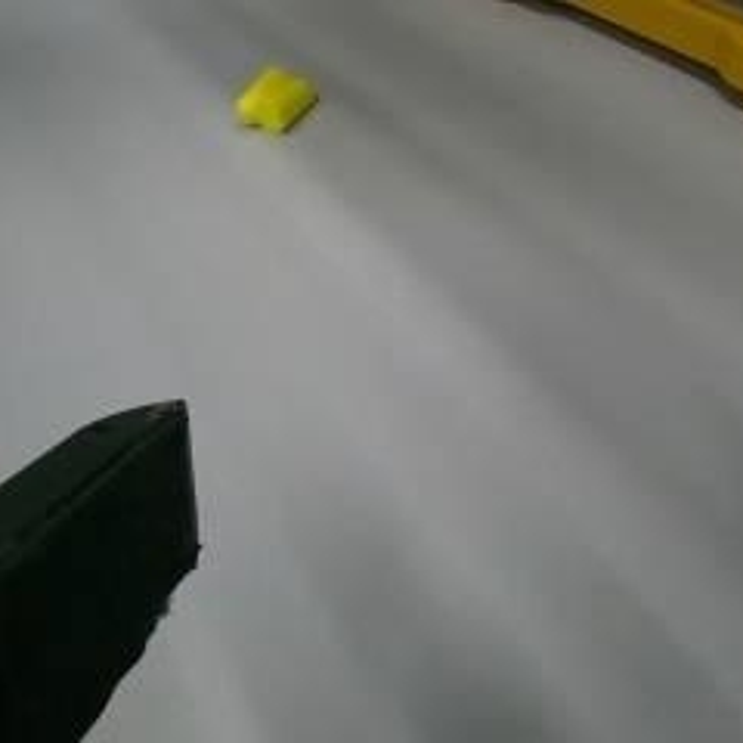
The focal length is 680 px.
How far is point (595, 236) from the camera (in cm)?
19.5
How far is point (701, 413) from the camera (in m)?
0.16
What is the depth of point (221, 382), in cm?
18.1
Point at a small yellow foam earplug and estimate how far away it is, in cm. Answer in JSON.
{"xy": [280, 97], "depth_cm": 24.6}
